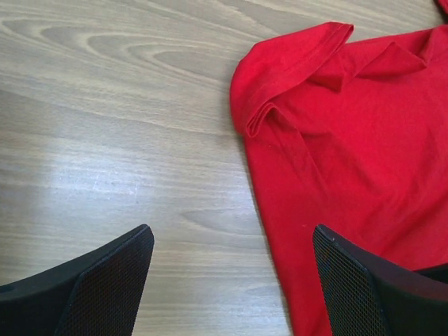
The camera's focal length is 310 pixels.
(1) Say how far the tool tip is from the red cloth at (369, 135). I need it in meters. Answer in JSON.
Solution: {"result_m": 0.26}
